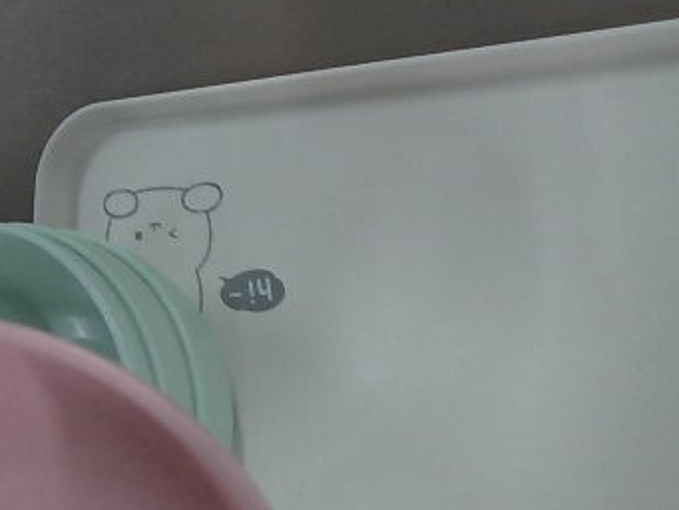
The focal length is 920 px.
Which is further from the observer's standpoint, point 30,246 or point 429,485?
point 429,485

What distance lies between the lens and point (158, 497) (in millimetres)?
194

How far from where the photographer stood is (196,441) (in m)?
0.197

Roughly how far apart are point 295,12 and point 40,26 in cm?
13.5

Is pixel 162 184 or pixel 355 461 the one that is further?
pixel 162 184

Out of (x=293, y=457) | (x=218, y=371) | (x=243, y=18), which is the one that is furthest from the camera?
(x=243, y=18)

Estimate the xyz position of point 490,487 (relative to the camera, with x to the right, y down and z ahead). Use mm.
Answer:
(48, 75, 308)

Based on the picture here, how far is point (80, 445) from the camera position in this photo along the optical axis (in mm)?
194

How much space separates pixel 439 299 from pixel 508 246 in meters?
0.030

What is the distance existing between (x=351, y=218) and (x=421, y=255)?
0.099 feet

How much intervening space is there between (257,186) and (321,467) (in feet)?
0.352

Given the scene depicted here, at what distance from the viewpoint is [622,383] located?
0.965ft

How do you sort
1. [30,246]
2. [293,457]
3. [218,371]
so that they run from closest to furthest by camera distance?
[30,246], [218,371], [293,457]

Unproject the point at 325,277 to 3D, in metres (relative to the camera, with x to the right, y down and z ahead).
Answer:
(-0.005, 0.008, 0.339)

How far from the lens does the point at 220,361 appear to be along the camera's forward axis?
0.323 metres

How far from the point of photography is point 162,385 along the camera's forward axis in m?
0.274

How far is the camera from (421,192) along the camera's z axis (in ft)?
1.070

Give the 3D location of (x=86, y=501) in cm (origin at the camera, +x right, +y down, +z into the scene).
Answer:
(-5.4, 5.3, 19.5)

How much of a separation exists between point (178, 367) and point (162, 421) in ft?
0.303

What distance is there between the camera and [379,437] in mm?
326

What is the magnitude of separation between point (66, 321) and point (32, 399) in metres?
0.142

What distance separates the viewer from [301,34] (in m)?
0.354
